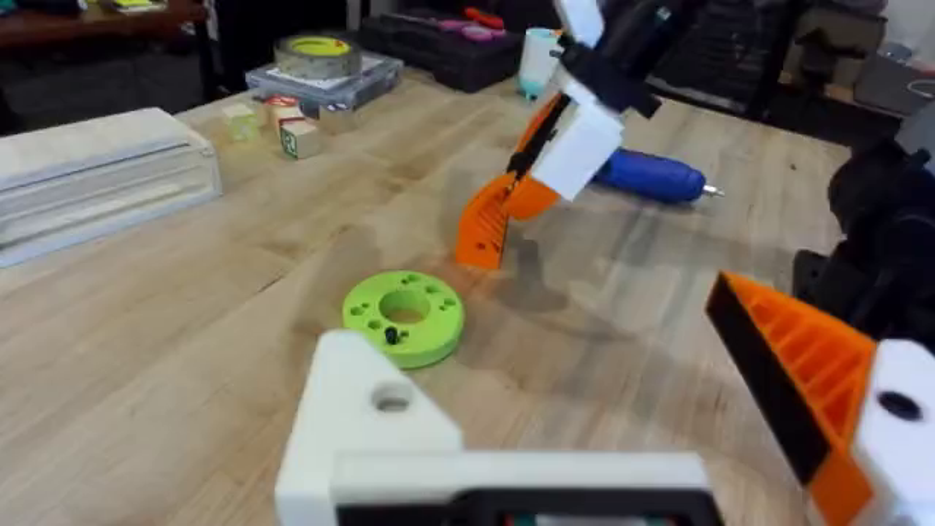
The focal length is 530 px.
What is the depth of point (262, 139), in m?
0.614
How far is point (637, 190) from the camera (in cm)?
59.3
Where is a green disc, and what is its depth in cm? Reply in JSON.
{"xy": [401, 300], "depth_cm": 40.4}
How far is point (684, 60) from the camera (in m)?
1.684
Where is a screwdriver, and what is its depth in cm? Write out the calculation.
Location: (658, 177)
Endpoints: (655, 198), (667, 158)
Size in the image = √((667 - 655)² + (198 - 158)²) = 42 px
Real size ≈ 4.5 cm
Depth = focal length × real size / size in the image = 530 × 4.5 / 42 = 56.8 cm
